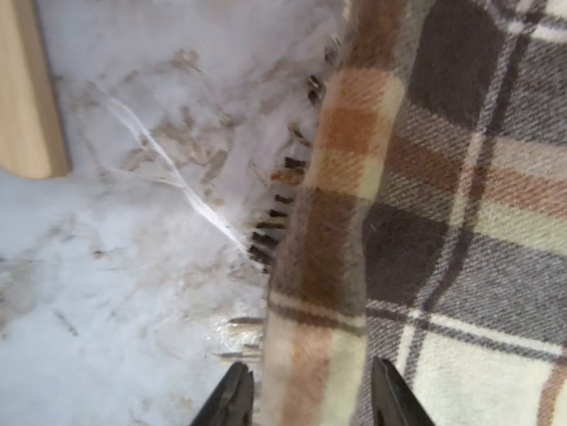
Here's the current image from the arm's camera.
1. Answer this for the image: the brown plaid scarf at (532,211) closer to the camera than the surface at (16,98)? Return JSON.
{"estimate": true}
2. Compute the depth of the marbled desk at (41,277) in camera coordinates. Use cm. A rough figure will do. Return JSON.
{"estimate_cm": 16}
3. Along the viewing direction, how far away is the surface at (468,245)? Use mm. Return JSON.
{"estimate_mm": 125}
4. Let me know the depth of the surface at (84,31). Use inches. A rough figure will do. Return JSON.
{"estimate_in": 6}
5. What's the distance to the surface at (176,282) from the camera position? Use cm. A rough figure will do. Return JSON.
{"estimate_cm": 17}
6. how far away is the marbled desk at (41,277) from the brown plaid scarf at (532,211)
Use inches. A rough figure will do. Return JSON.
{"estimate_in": 9}
